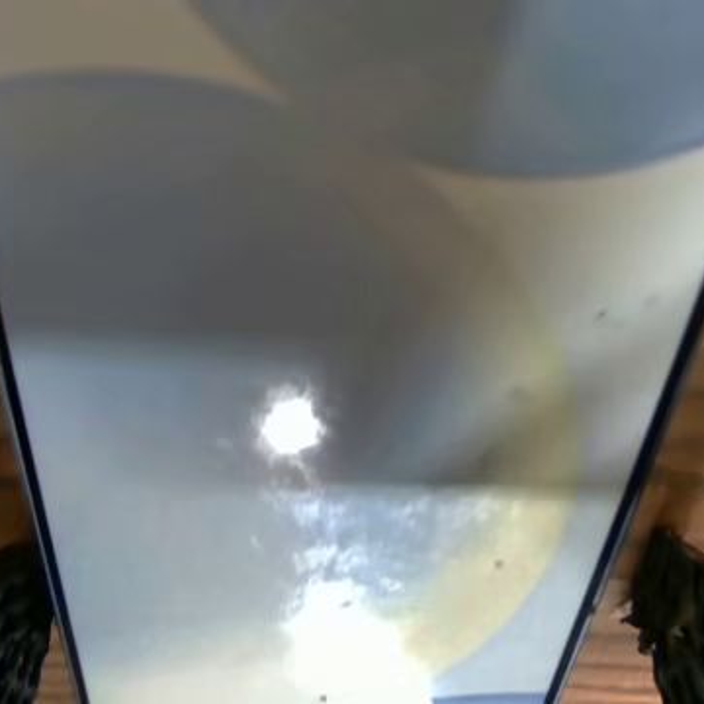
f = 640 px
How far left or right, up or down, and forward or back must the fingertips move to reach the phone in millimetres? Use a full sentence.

Your fingertips get to the phone if you move the hand 4 mm right, 55 mm up and 3 mm back.

